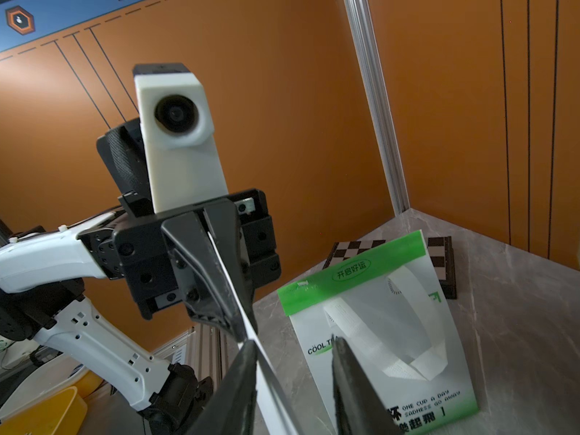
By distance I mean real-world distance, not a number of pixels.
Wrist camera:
Q: How far is the spot at pixel column 558, row 166 away from the spot at pixel column 446, row 286?
A: Roughly 0.278m
Q: In this photo, does the spot at pixel column 397, row 355 lie less than 0.6m from the point the shot was taken from?
A: Yep
Q: Which is more close to camera, the spot at pixel column 446, row 286 or the spot at pixel column 223, row 184?
A: The spot at pixel column 223, row 184
Q: Quick sanity check: the spot at pixel column 86, row 176 more than 1m out from the camera?
A: Nope
Q: Using depth, how far is the spot at pixel column 121, row 363 from the spot at pixel column 223, row 184?
A: Roughly 0.391m
Q: In this picture, how far from the camera is the spot at pixel column 121, row 363?
A: Roughly 0.395m
Q: Camera-to-spot at pixel column 558, row 166 range?
A: Roughly 0.423m
